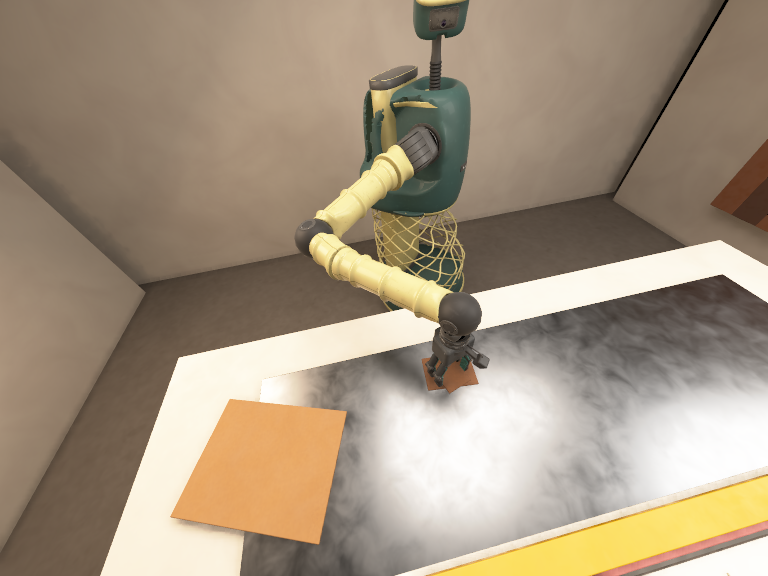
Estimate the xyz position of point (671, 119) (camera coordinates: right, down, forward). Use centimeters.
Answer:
(207.3, -121.5, 194.0)

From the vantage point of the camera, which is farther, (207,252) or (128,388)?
(207,252)

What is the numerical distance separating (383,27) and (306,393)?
1835 millimetres

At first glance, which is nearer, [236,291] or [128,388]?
[128,388]

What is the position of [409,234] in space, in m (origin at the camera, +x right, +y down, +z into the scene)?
(0.150, -0.315, 1.583)

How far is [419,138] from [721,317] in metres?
1.04

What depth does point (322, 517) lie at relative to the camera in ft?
1.73

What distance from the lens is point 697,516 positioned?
46.3 centimetres

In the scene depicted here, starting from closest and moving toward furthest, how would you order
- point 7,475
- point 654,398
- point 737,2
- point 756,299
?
point 654,398, point 756,299, point 7,475, point 737,2

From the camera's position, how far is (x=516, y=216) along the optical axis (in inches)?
96.40

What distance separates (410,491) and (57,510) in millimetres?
1777

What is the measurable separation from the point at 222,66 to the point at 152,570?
197.6cm

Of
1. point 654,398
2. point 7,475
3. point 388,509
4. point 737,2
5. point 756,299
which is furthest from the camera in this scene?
point 737,2

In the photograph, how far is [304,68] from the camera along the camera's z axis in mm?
1492

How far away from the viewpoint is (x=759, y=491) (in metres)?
0.48

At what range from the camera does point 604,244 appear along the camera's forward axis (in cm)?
209.8

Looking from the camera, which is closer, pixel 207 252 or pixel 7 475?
pixel 7 475

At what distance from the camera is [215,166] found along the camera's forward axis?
5.723 ft

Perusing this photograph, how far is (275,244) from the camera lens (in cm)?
224.1

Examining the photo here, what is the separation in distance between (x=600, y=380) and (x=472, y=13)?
1.91m

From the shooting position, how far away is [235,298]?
2043 mm

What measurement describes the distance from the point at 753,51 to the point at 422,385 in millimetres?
2667

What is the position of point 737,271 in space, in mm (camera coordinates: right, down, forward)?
(1145, -53, 871)
